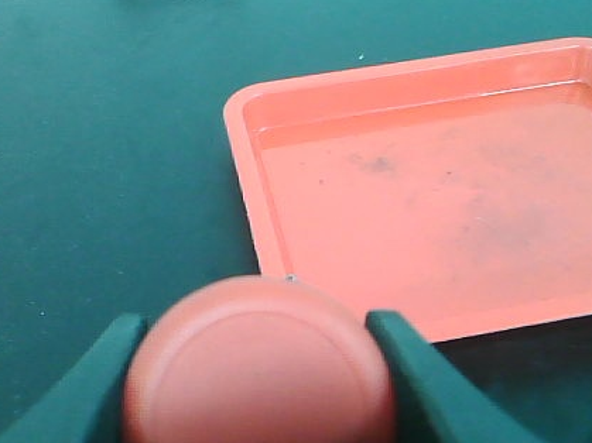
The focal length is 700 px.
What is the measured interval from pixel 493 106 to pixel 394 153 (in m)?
0.102

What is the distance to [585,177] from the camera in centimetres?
51.0

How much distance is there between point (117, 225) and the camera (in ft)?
1.607

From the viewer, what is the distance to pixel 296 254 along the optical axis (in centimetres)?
46.3

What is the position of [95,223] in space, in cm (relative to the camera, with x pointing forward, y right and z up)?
(49.0, -14.2, -0.2)

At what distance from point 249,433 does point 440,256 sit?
1.233ft

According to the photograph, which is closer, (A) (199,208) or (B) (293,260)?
(B) (293,260)

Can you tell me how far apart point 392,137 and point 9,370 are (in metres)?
0.318

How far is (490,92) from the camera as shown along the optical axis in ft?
1.909

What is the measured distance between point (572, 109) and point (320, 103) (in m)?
0.201

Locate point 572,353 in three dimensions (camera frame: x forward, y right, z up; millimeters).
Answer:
(410, 156, -74)

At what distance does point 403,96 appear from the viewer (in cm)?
56.8

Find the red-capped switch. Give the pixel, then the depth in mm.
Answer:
(262, 428), 96 mm

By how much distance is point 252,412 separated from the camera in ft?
0.317

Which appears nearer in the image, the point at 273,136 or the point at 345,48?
the point at 273,136

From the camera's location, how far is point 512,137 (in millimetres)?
543

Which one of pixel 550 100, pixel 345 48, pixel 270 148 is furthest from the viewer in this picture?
pixel 345 48

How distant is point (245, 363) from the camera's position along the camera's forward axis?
3.86 inches
